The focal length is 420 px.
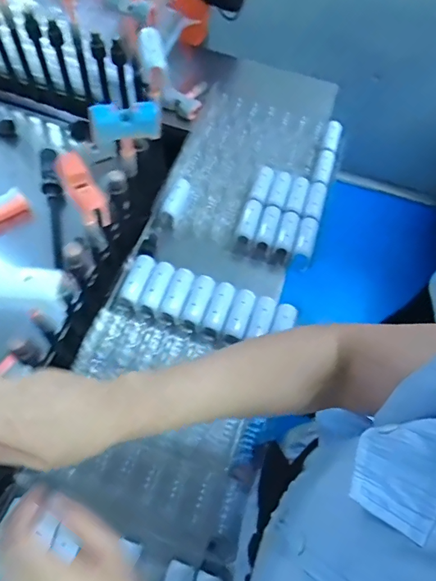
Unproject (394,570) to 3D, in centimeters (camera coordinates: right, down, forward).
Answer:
(9.3, 14.7, 22.2)

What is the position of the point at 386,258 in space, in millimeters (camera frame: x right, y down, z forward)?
(761, -146, 1901)

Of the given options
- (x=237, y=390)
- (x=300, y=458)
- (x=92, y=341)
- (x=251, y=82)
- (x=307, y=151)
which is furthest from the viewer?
(x=251, y=82)

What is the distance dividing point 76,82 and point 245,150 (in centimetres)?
33.6

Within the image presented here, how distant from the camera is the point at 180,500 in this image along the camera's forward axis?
0.49 meters

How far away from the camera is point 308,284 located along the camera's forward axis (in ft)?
5.71

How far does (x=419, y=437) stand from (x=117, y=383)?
0.706 feet

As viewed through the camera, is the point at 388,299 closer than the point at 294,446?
No

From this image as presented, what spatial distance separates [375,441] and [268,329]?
32.8 centimetres

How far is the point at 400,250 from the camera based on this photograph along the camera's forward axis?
1896mm

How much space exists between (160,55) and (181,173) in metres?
0.24

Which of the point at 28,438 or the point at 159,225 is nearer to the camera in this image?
the point at 28,438

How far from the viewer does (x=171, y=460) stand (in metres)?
0.52

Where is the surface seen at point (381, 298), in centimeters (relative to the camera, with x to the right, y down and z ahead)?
(73.6, 3.4, 189.5)

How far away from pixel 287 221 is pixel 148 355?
0.31 metres

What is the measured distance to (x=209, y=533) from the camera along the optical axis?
47.6 centimetres

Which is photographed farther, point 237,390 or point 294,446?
point 294,446

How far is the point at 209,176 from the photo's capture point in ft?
2.38

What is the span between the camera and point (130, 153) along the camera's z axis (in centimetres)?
53.2

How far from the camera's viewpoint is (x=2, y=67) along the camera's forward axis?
0.77 meters

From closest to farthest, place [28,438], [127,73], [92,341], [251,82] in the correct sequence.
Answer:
[28,438] < [92,341] < [127,73] < [251,82]

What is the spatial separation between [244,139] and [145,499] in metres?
0.60

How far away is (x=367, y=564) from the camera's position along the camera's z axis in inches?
9.26
